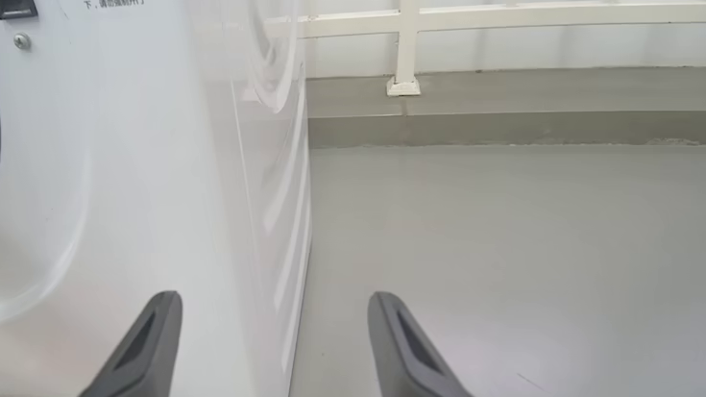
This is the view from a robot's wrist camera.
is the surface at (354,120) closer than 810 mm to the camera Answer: no
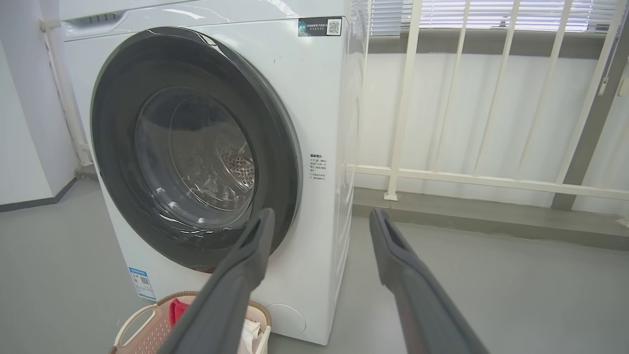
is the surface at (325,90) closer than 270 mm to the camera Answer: no
